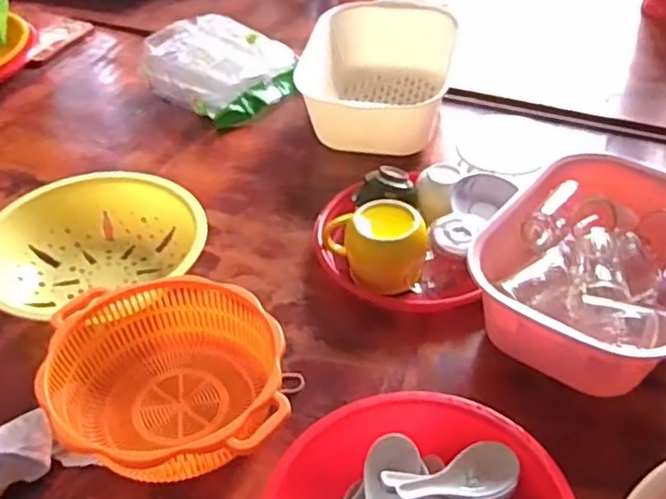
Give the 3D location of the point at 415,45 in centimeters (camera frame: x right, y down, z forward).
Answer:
(13.9, -32.0, 110.7)

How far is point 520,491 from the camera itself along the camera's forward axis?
521 mm

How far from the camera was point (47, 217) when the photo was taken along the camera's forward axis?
856mm

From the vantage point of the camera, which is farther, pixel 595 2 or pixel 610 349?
pixel 595 2

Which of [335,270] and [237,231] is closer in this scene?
[335,270]

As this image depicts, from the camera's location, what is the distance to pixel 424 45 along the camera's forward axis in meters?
1.105

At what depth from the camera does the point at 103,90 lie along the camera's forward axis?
3.833 feet

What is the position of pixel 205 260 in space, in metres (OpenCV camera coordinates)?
(-0.156, 0.020, 0.833)

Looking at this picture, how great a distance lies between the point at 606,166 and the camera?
75.7 centimetres

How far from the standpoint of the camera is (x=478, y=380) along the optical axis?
2.240ft

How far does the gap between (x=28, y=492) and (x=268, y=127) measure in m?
0.639

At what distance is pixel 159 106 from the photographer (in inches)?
44.60

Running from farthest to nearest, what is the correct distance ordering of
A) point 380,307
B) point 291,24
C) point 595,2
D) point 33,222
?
point 595,2 → point 291,24 → point 33,222 → point 380,307

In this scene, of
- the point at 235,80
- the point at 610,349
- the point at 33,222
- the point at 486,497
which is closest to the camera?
the point at 486,497

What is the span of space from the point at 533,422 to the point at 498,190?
1.008ft

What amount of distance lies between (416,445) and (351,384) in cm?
14.3

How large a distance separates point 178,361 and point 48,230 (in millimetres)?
273

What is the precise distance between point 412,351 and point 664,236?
1.051 feet

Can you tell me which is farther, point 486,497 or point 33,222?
point 33,222

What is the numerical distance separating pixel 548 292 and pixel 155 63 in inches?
29.28

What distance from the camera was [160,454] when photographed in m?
0.548

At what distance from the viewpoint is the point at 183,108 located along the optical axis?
3.667 ft

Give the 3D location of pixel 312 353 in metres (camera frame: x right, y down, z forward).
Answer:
(-0.021, 0.120, 0.719)
